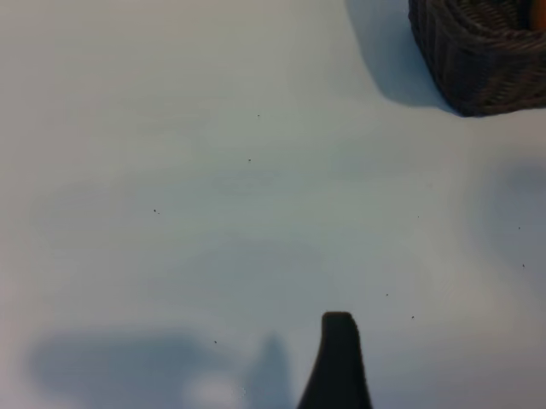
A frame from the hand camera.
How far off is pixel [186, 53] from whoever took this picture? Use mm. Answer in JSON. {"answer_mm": 331}
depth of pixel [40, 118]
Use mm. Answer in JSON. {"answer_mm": 301}
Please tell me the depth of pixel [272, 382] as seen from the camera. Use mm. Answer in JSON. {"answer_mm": 218}
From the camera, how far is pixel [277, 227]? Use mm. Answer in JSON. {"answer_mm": 259}
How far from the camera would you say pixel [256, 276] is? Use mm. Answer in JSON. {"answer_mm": 245}
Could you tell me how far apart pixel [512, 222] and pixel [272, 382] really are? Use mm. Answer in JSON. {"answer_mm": 164}
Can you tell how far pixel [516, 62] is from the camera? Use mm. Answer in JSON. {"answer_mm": 250}
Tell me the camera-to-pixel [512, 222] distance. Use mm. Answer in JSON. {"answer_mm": 259}
